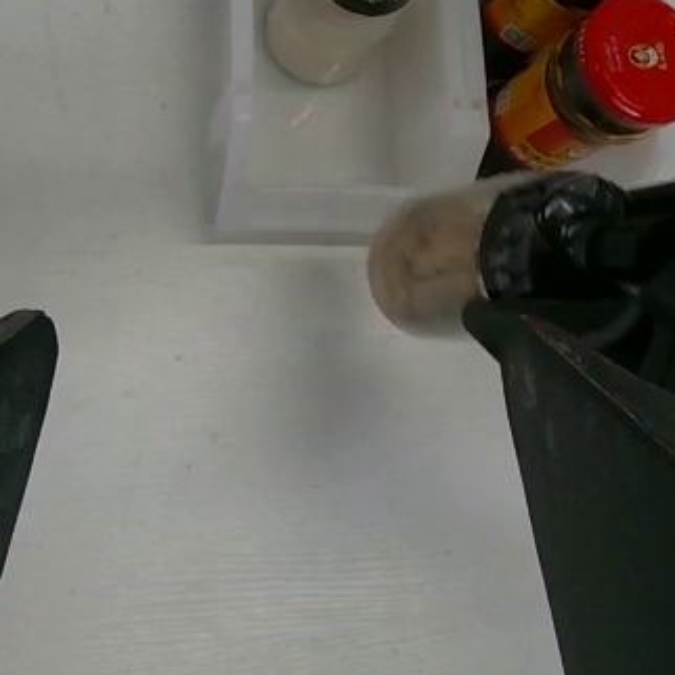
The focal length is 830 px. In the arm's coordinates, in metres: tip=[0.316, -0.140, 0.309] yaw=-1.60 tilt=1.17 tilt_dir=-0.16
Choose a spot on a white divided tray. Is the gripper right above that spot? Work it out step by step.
White divided tray: at (311, 162)
Where the gripper would land: (124, 414)
Error right in the image ≈ 0.096 m
Error up in the image ≈ 0.143 m
Image right, in the arm's axes = (cos(yaw), sin(yaw)) = (cos(-1.60), sin(-1.60)) = (-0.029, -1.000)
Image up, in the arm's axes = (-sin(yaw), cos(yaw)) = (1.000, -0.029)
Move = error right × image right + error up × image up = 0.096 × (-0.029, -1.000) + 0.143 × (1.000, -0.029) = (0.140, -0.100) m
Goal = tip + move = (0.316, -0.140) + (0.140, -0.100) = (0.456, -0.240) m
Distance to move = √(0.140² + (-0.100)²) = 0.172 m
Lined up (within 0.02 m)? 0.172 ≥ 0.02, so no
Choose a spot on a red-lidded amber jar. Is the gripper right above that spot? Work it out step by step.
Red-lidded amber jar: at (623, 74)
Where the gripper would land: (124, 414)
Error right in the image ≈ 0.200 m
Error up in the image ≈ 0.148 m
Image right, in the arm's axes = (cos(yaw), sin(yaw)) = (cos(-1.60), sin(-1.60)) = (-0.029, -1.000)
Image up, in the arm's axes = (-sin(yaw), cos(yaw)) = (1.000, -0.029)
Move = error right × image right + error up × image up = 0.200 × (-0.029, -1.000) + 0.148 × (1.000, -0.029) = (0.142, -0.204) m
Goal = tip + move = (0.316, -0.140) + (0.142, -0.204) = (0.458, -0.344) m
Distance to move = √(0.142² + (-0.204)²) = 0.249 m
Lined up (within 0.02 m)? 0.249 ≥ 0.02, so no
